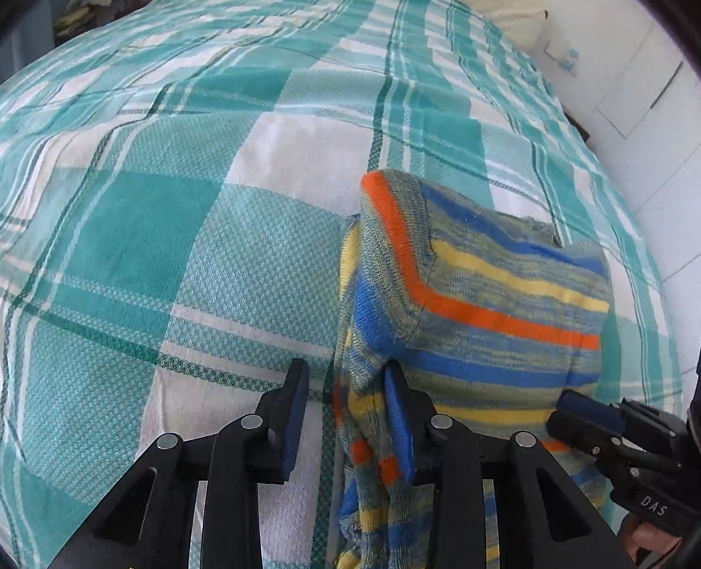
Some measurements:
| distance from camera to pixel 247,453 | 6.3 centimeters |
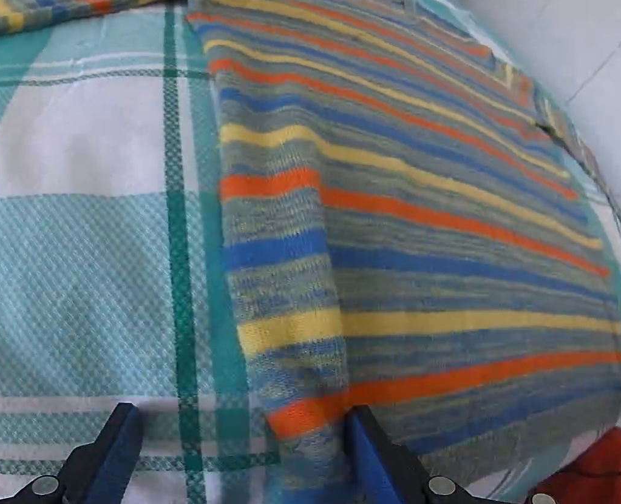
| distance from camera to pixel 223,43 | 18.8 centimeters |
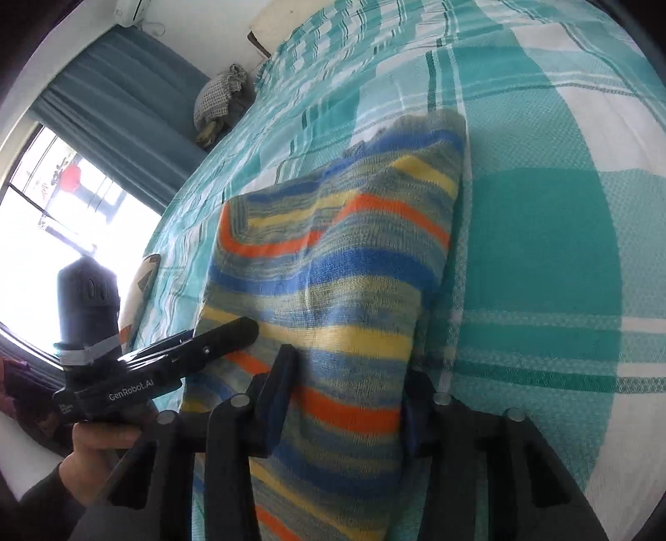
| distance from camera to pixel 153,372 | 11.5 centimeters |
